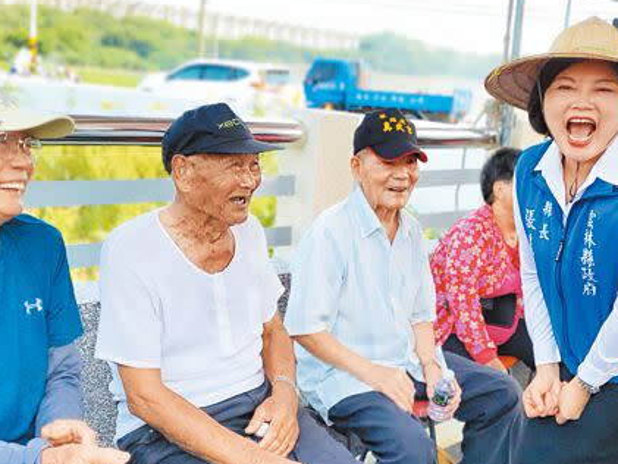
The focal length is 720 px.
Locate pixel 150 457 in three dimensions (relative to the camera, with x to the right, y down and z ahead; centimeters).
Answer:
(-43, 62, 195)

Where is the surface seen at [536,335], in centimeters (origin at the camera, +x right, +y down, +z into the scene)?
(69, 31, 213)

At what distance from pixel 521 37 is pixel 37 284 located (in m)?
3.37

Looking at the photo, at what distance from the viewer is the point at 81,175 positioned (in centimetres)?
458

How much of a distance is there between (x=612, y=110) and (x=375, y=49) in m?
71.4

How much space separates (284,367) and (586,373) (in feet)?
2.97

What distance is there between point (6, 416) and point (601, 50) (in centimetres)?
163

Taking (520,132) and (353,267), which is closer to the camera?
(353,267)

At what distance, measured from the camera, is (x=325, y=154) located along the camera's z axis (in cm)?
335

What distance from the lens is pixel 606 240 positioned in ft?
5.83

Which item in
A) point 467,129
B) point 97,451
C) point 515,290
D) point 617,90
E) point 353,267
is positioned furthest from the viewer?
point 467,129

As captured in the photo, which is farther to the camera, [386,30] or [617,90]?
[386,30]

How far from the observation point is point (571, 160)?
1.93 meters

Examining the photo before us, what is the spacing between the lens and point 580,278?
6.15ft

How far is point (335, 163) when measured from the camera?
338 cm

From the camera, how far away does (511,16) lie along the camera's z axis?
13.7 ft

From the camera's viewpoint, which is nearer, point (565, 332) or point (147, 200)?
point (565, 332)

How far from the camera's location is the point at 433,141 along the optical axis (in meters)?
3.77

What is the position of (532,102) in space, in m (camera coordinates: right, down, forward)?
(0.64, -0.37, 2.05)

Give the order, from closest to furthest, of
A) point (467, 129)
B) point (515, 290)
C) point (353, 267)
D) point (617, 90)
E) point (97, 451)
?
point (97, 451), point (617, 90), point (353, 267), point (515, 290), point (467, 129)

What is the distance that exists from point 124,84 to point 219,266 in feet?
105

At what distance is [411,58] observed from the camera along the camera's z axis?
7507cm

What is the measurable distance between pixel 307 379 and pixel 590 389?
102cm
